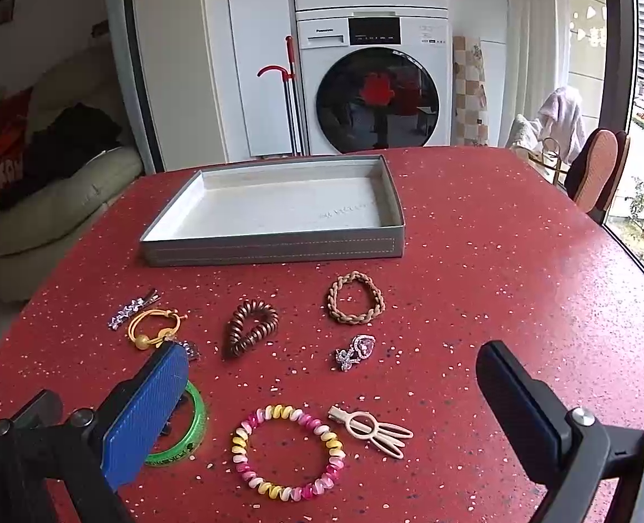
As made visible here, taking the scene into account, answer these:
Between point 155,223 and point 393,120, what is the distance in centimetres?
114.6

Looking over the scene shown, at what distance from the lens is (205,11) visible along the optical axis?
81.9 cm

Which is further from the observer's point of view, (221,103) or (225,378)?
(221,103)

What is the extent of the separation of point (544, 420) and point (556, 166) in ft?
3.367

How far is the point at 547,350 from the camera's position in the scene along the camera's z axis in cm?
22.4

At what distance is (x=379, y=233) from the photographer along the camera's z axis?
0.326 metres

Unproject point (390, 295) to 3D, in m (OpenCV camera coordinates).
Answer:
(0.061, 0.030, 0.301)

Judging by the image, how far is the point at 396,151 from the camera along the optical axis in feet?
1.946

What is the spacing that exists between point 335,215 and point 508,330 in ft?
0.797

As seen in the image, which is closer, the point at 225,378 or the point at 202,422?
the point at 202,422

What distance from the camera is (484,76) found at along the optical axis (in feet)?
4.093

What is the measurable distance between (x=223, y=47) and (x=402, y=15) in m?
0.682

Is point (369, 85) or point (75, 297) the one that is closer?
point (75, 297)

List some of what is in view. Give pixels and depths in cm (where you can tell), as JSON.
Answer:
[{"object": "grey tray", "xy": [273, 249], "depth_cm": 34.3}, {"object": "pastel coil bracelet", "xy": [287, 451]}, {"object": "cream clip", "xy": [372, 430], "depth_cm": 19.6}, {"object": "small silver charm", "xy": [356, 351], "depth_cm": 24.3}]

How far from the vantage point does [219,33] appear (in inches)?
38.73

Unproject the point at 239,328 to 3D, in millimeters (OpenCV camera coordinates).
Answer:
(-67, 55, 270)

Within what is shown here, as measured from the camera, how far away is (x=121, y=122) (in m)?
1.263

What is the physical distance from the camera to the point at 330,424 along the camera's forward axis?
0.677 feet
